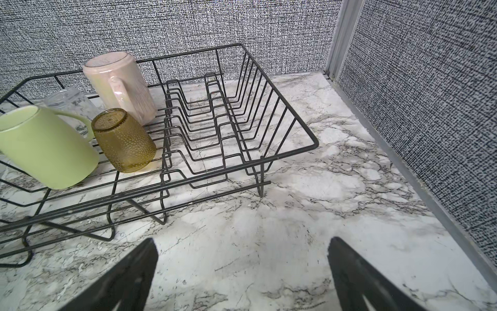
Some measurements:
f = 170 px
sideways offset the pale green mug vs gripper
In cm, please. Reply in plain English. The side offset from the fingertips to the pale green mug works out to 26.8 cm left.
10 cm forward along the gripper axis — would that still leave it short of the amber tumbler? yes
In order to align with the amber tumbler, should the arm translate left or right? Reply in plain English. Relative to the end effector, the amber tumbler falls on the left.
how far ahead of the gripper tips is the pale green mug along its axis
In cm, please. Reply in plain English. The approach depth from the fingertips to the pale green mug is about 15.6 cm.
